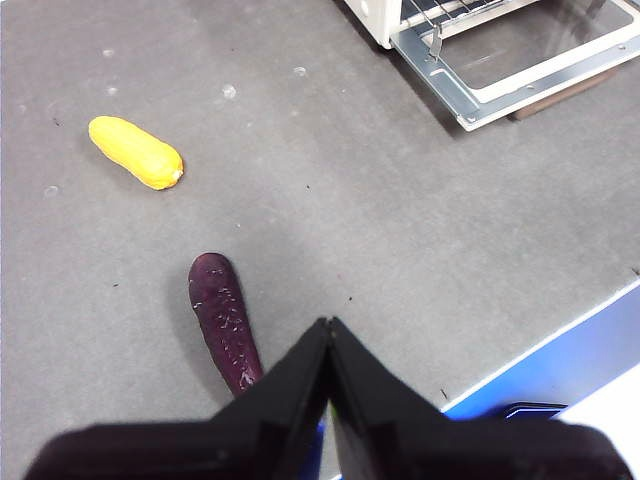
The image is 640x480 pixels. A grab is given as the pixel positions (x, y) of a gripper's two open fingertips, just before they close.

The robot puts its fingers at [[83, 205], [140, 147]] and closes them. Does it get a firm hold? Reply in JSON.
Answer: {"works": false, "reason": "finger_hits_object"}

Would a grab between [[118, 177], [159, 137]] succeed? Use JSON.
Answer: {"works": true}

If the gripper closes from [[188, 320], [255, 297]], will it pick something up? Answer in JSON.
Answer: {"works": true}

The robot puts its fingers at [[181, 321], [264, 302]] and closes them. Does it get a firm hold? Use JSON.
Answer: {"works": true}

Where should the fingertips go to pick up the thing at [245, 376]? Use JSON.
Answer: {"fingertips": [[193, 334], [260, 310]]}

